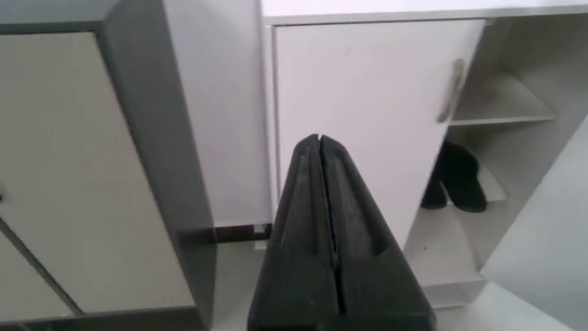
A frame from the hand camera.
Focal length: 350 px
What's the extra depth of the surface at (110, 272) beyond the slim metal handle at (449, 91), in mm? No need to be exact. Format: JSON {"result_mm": 196}
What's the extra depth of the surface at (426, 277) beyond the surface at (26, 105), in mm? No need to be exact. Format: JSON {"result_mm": 435}
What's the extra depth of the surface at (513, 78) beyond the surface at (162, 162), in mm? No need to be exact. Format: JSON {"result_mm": 121}
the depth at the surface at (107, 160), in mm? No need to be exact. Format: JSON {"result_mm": 506}
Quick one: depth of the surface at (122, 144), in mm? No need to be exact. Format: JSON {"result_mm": 490}
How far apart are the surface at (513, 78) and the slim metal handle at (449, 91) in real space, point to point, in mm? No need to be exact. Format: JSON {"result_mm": 324}
